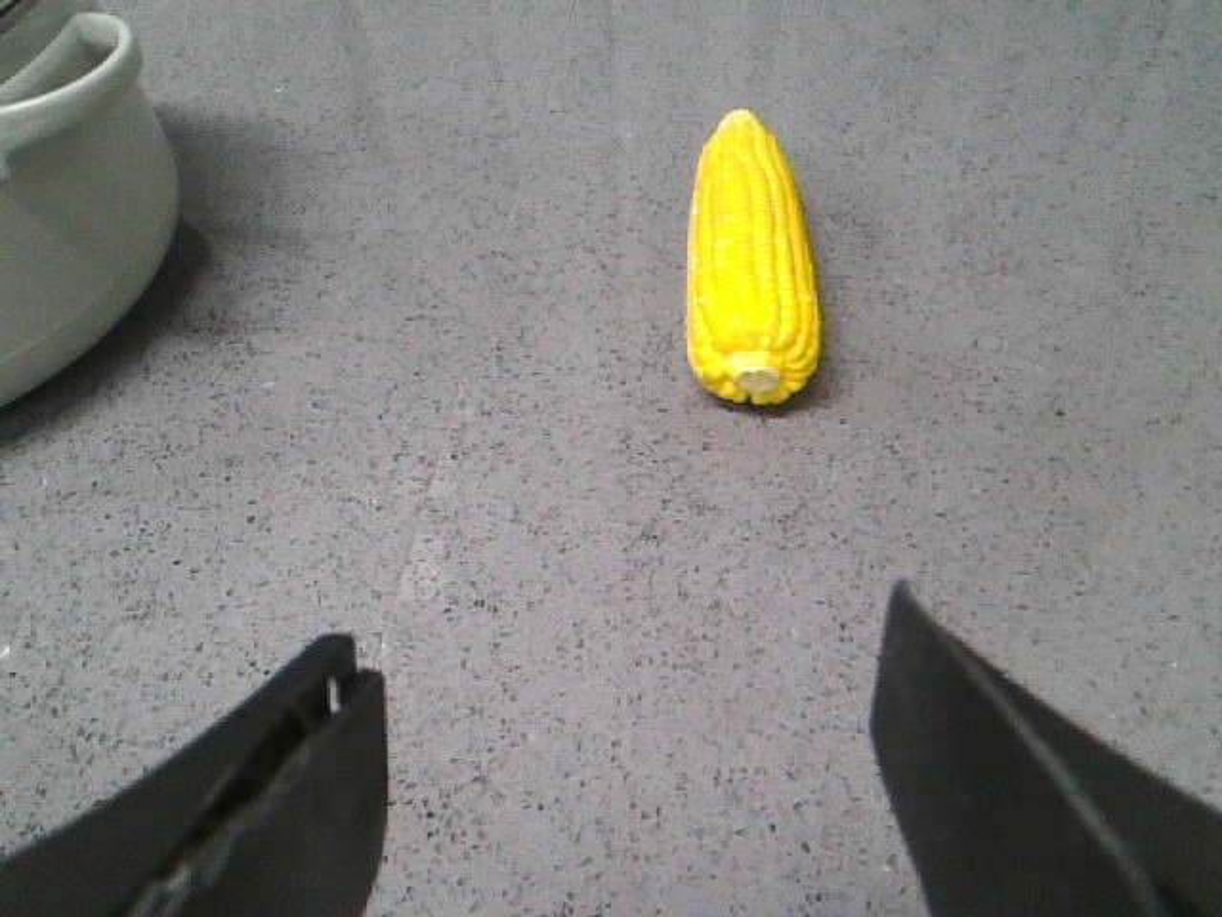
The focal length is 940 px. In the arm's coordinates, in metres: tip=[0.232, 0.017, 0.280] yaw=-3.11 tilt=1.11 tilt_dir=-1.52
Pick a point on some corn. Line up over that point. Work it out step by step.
Corn: at (753, 300)
Where the gripper would land: below the picture
Gap right in the picture ≈ 0.047 m
Gap up in the picture ≈ 0.220 m
Picture right, in the arm's axes = (cos(yaw), sin(yaw)) = (cos(-3.11), sin(-3.11)) = (-1.000, -0.032)
Picture up, in the arm's axes = (-sin(yaw), cos(yaw)) = (0.032, -1.000)
Move = gap right · picture right + gap up · picture up = 0.047 · (-1.000, -0.032) + 0.220 · (0.032, -1.000) = (-0.040, -0.222) m
Goal = tip + move = (0.232, 0.017) + (-0.040, -0.222) = (0.192, -0.205) m
Distance to move = √((-0.040)² + (-0.222)²) = 0.226 m
Lined up before moving (within 0.02 m)? 0.226 ≥ 0.02, so no
